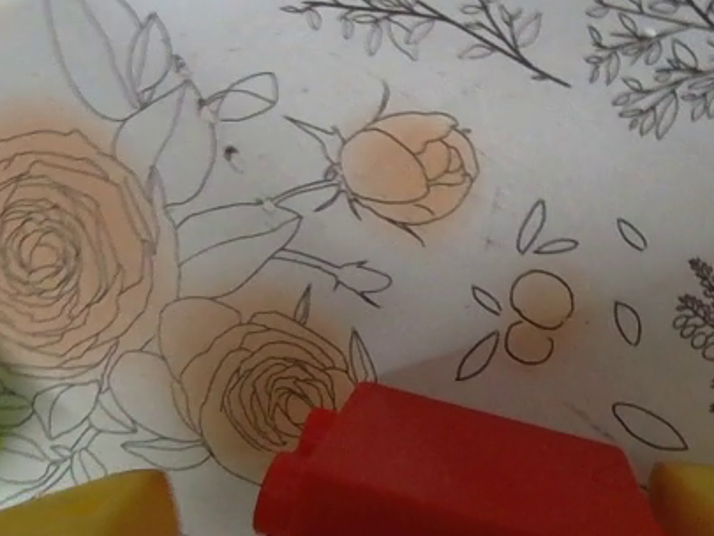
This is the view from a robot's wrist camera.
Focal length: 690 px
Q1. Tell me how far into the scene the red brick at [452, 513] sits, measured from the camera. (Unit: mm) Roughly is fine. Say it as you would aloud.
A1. Sixty-nine millimetres

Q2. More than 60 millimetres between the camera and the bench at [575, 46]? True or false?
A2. True

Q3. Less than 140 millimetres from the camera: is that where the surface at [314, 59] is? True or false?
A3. True

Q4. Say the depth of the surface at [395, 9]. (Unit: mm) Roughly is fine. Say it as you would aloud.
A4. Ninety-three millimetres

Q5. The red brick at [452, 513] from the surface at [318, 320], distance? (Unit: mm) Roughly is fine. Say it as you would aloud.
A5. Thirty-nine millimetres

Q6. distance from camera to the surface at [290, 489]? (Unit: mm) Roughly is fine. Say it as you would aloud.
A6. Seventy-eight millimetres

